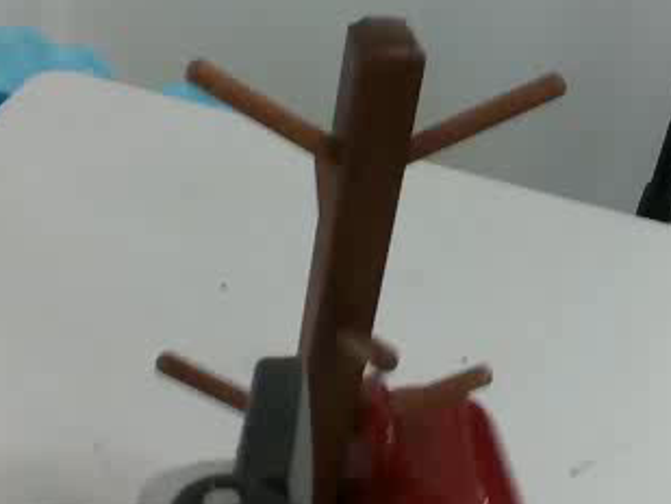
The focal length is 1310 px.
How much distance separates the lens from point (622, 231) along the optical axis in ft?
2.991

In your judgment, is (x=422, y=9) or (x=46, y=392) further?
(x=422, y=9)

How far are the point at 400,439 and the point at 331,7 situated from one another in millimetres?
794

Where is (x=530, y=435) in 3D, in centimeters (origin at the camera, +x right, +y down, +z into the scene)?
(11.0, 10.4, 74.1)

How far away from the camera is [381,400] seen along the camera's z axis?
52.9 centimetres

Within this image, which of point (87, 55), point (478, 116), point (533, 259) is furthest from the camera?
point (87, 55)

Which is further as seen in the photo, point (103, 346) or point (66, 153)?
point (66, 153)

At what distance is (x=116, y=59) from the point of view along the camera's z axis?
135.8 centimetres

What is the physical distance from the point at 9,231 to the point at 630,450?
0.396 meters

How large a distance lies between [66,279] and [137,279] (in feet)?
0.138

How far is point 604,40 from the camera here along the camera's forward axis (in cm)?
124.5

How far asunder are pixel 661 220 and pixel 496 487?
0.601 meters

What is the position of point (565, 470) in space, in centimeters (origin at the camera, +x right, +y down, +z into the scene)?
(12.7, 12.1, 72.4)

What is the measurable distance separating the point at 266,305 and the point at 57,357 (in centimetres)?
12.9

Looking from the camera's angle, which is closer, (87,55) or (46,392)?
(46,392)

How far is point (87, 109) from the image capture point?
93.9cm

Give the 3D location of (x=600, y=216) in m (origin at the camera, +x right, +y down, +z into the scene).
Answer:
(0.187, -0.025, 0.922)

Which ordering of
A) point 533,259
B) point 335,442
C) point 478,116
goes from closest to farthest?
point 478,116 < point 335,442 < point 533,259

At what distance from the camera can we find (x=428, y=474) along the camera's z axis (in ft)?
1.749

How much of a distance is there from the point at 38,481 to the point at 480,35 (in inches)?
29.07

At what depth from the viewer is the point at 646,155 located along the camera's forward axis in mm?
1316

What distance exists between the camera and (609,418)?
0.761 m

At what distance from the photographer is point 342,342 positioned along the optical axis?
0.472m
